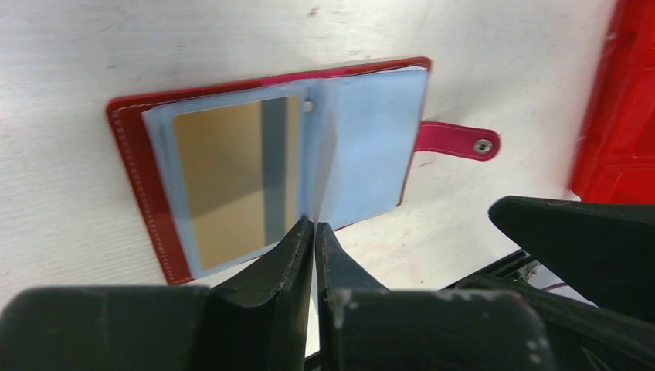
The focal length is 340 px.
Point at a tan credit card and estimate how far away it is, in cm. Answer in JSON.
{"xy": [237, 139], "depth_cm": 14.3}
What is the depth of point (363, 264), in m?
0.273
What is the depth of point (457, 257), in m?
0.372
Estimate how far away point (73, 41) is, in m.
0.105
